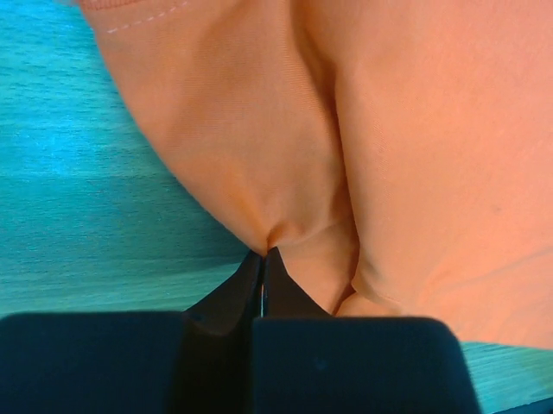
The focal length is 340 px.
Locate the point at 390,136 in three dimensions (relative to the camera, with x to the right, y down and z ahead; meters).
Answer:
(0.044, -0.029, 0.132)

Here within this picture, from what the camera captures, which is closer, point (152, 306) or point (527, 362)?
point (152, 306)

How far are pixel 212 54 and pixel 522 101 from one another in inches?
5.45

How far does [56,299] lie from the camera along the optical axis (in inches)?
5.36

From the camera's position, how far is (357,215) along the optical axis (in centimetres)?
14.6

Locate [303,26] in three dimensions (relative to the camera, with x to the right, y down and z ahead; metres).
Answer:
(0.008, -0.060, 0.108)

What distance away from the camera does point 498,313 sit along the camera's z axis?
235 millimetres

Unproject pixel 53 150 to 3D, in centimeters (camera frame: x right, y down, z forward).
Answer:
(-7.3, -2.0, 10.9)

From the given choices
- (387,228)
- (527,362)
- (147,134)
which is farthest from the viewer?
(527,362)

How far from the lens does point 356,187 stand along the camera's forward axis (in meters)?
0.138

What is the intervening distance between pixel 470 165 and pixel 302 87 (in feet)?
0.307

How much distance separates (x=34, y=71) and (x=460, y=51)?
146mm

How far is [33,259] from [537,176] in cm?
23.8

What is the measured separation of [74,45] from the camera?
0.319ft

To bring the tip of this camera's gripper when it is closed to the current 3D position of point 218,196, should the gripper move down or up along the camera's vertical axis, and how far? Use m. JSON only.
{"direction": "up", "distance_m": 0.024}

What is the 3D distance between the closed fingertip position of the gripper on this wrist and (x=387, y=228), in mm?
56

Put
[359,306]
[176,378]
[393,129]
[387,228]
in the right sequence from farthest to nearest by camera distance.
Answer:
1. [359,306]
2. [387,228]
3. [393,129]
4. [176,378]

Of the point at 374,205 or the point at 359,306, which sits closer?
the point at 374,205

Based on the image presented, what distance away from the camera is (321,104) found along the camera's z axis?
0.403ft

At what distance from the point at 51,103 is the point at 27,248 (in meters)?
0.055

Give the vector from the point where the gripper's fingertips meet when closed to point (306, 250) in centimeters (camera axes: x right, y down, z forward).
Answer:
(1.9, 0.0, 0.9)

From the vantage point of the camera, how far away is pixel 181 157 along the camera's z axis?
117 millimetres

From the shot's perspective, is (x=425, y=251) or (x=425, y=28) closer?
(x=425, y=28)

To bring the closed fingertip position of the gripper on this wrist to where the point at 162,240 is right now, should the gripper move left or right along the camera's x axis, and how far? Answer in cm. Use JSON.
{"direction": "left", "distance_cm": 4.1}

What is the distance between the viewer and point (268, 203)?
13.7 cm

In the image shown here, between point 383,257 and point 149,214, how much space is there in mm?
104

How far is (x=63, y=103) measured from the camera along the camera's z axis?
103mm
